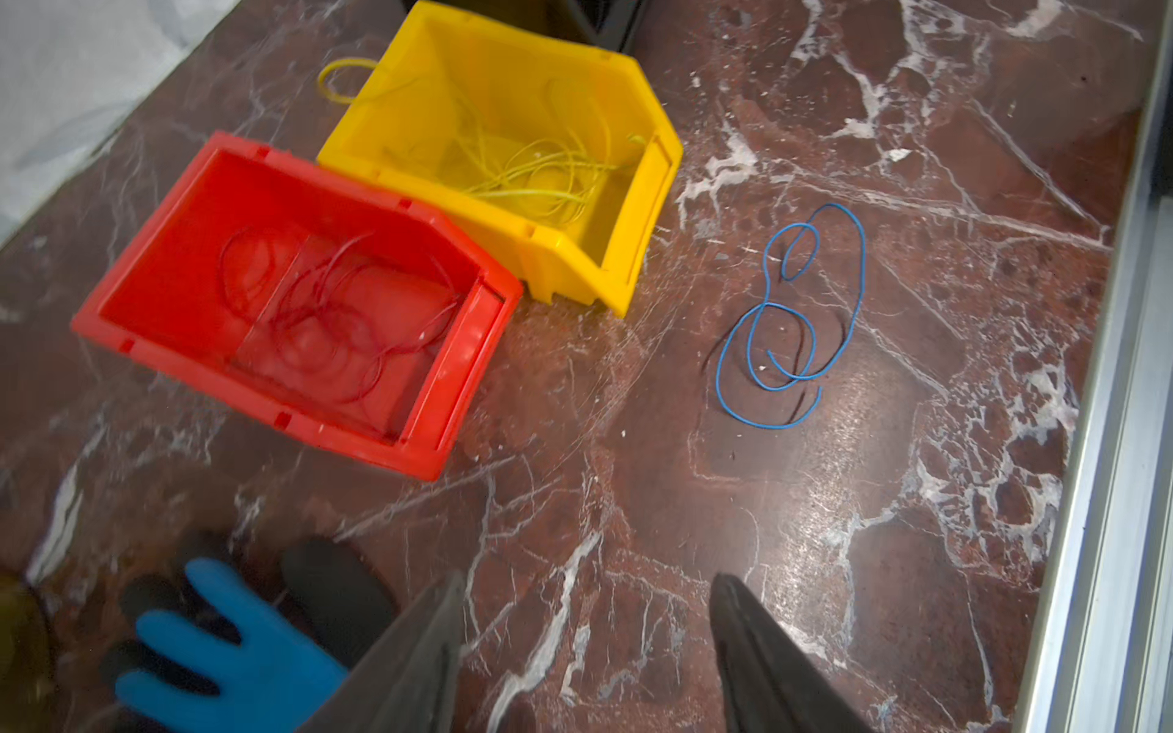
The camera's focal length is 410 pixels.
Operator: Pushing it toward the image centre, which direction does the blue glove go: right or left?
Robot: Right.
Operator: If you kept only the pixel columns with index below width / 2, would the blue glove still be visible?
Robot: Yes.
